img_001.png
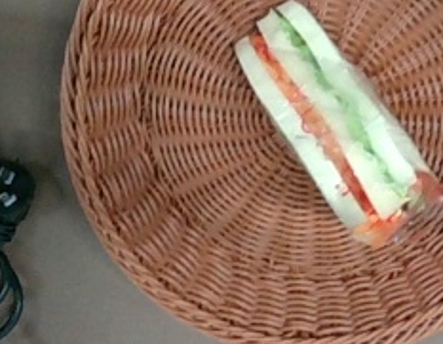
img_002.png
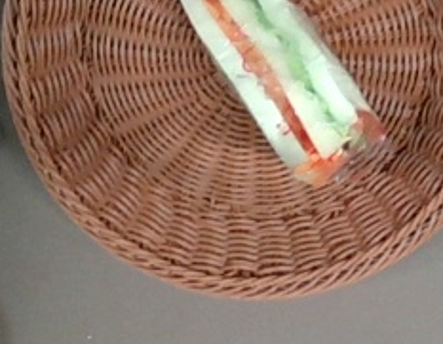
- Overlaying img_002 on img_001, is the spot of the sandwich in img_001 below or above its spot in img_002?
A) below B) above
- A
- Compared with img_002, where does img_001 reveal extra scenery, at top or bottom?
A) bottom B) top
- B
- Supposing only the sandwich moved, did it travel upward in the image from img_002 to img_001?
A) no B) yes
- A
